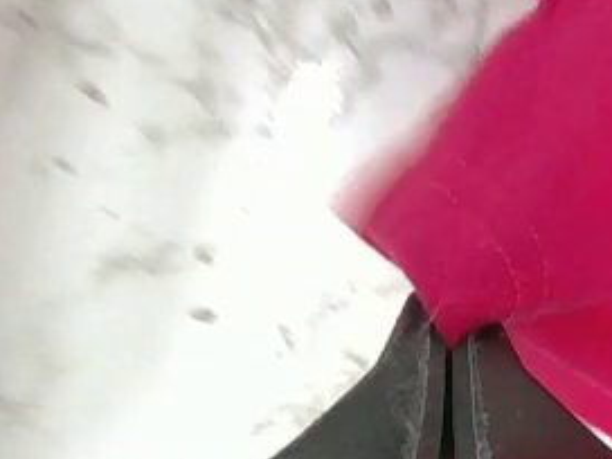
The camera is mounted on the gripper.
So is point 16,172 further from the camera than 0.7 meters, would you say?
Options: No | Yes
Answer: No
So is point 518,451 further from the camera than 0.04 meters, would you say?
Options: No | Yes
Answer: Yes
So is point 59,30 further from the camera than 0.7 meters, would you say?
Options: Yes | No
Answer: No
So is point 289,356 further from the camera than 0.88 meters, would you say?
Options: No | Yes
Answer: No
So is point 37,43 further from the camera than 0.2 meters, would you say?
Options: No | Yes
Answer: Yes
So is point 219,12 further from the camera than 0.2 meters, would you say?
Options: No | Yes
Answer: Yes
